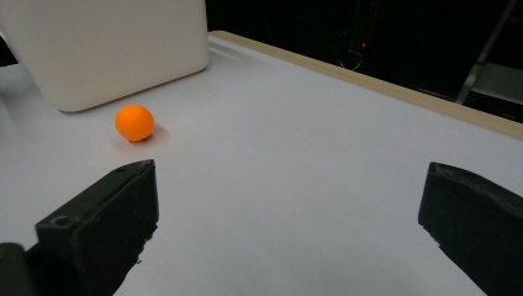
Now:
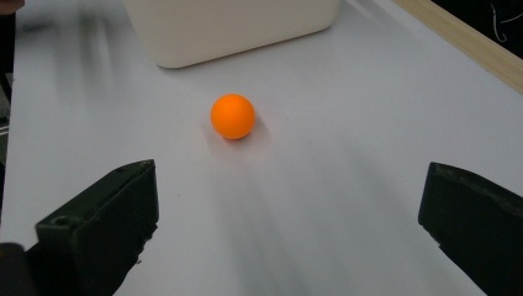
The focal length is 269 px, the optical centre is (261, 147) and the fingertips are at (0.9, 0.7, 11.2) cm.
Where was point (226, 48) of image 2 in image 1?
[123, 89]
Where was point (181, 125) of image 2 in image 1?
[91, 144]
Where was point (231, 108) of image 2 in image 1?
[131, 113]
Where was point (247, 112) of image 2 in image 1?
[147, 116]
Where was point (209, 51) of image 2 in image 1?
[107, 92]
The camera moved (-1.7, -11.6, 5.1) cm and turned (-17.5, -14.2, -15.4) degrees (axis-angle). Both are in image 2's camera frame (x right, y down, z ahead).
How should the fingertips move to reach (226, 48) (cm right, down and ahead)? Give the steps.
Match in image 1: (123, 89)
Lens distortion: small
With the camera's turn undone = (123, 89) rotated by (17.5, 14.2, 15.4) degrees = (218, -25)
Parallax in y = -25 − 48 = -73 px
Pixels from centre = -25 − 147 = -172 px
Depth = (focal length × move down − pixels from centre × move ahead) / parallax = (269 × (-11.6) − (-172) × 5.1) / (-73) = (-3120.4 − (-877.2)) / (-73) = -2243.2 / (-73) = 30.7 cm
Right of the camera = (x − centre x) × depth / focal length = (226 − 261) × 30.7 / 269 = -4.0 cm
Down from the camera = (y − centre y) × depth / focal length = (48 − 147) × 30.7 / 269 = -11.3 cm
Offset = (right, down, depth) − fingertips = (-4.0, -11.3, 30.7) − (0.9, 0.7, 11.2) = (-4.9, -12.0, 19.5) cm
Between the fingers? no
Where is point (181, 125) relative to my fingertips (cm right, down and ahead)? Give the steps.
Match in image 1: (91, 144)
Lens distortion: small
With the camera's turn undone = (91, 144) rotated by (17.5, 14.2, 15.4) degrees = (181, 29)
Parallax in y = 29 − 125 = -96 px
Pixels from centre = 29 − 147 = -118 px
Depth = (focal length × move down − pixels from centre × move ahead) / parallax = (269 × (-11.6) − (-118) × 5.1) / (-96) = (-3120.4 − (-601.8)) / (-96) = -2518.6 / (-96) = 26.2 cm
Right of the camera = (x − centre x) × depth / focal length = (181 − 261) × 26.2 / 269 = -7.8 cm
Down from the camera = (y − centre y) × depth / focal length = (125 − 147) × 26.2 / 269 = -2.1 cm
Offset = (right, down, depth) − fingertips = (-7.8, -2.1, 26.2) − (0.9, 0.7, 11.2) = (-8.7, -2.8, 15.0) cm
Between the fingers? no
